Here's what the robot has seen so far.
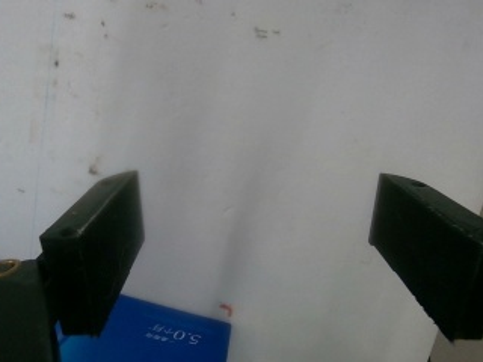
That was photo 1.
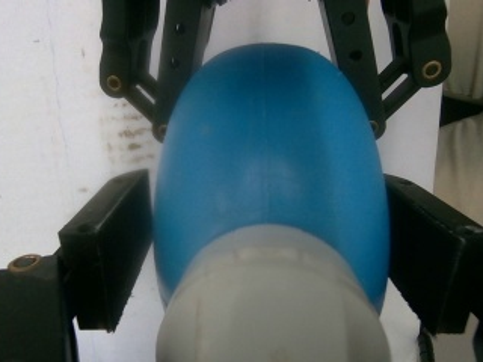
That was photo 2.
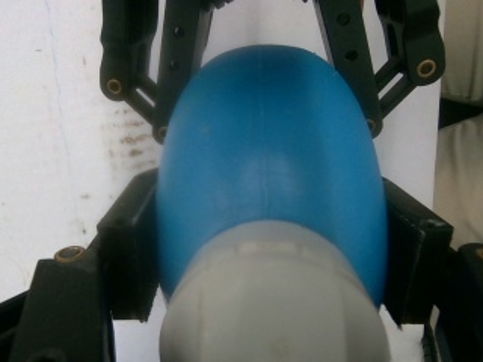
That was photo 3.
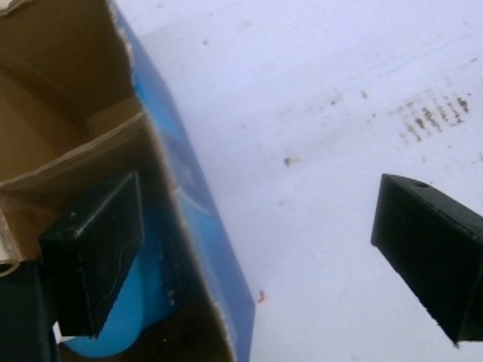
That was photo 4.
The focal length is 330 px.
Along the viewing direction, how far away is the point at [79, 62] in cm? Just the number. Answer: 25.6
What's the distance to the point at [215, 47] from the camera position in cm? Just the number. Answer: 34.9
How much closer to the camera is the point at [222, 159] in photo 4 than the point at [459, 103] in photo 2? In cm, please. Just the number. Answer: 11.6
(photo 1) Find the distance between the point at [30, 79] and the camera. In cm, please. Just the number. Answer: 21.5
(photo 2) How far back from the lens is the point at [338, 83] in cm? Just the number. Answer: 8.0
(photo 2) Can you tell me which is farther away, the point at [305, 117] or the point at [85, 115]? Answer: point at [85, 115]
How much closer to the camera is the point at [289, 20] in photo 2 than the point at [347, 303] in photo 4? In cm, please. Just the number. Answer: 7.1
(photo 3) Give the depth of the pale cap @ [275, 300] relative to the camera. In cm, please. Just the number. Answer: 5.5
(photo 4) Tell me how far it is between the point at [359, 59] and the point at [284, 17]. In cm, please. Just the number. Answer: 9.1
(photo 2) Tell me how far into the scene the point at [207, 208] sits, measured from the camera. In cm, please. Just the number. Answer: 6.8
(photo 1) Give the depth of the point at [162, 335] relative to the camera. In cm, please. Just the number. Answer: 20.2
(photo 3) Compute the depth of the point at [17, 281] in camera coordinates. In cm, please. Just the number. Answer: 29.4
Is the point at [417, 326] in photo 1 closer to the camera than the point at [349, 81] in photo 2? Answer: Nope
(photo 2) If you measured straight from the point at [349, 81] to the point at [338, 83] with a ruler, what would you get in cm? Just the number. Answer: 0.5
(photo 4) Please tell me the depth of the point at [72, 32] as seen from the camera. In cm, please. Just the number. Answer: 22.5
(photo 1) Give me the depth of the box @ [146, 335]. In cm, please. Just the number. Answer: 19.8
